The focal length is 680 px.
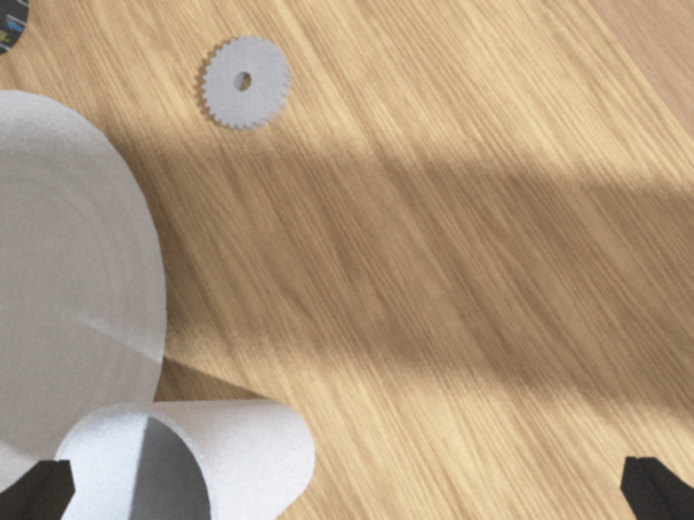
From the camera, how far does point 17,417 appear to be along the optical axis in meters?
0.396

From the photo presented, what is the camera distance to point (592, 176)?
292 mm

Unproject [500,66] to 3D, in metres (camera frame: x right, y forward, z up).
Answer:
(0.070, 0.310, 0.089)

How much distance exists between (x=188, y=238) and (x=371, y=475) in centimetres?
15.6

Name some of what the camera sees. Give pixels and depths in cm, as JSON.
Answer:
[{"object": "gear", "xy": [260, 90], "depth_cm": 34.7}, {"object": "cup", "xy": [165, 475], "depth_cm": 30.9}]

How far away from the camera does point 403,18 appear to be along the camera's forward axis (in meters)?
0.329

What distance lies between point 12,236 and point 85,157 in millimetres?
78

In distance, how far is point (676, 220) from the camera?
0.915ft

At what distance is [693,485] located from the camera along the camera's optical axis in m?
0.270

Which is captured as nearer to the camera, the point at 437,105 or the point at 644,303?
the point at 644,303

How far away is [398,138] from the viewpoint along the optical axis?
0.326 meters

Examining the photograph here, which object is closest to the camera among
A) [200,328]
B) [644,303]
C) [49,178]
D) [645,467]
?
[645,467]

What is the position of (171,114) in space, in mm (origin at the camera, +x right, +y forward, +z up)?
(-97, 375, 81)

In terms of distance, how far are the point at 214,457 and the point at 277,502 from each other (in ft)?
0.192

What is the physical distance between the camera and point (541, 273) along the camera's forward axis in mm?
297

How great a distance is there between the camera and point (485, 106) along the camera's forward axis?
311 millimetres

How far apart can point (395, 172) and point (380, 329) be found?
0.076 metres
